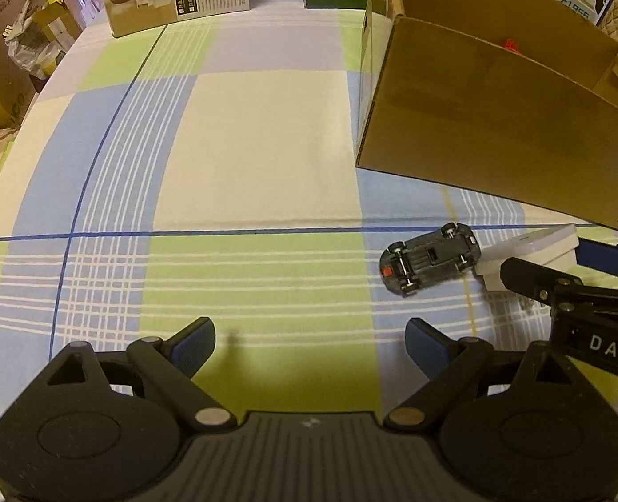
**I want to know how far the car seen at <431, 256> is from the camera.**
Maybe 19.9 cm.

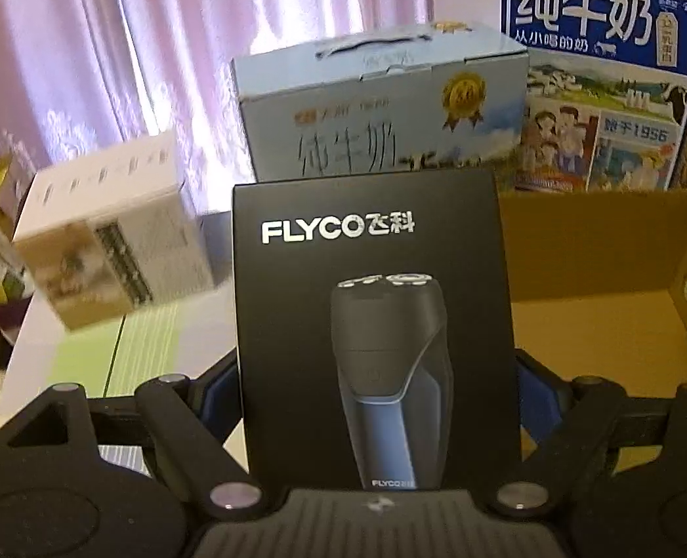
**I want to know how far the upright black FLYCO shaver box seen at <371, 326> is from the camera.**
Maybe 12.2 cm.

